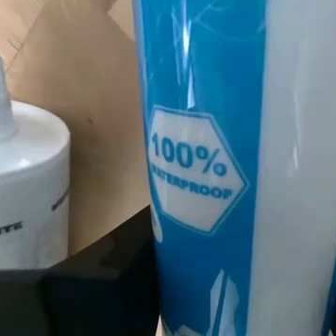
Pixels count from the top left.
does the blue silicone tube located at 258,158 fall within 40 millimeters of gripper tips no
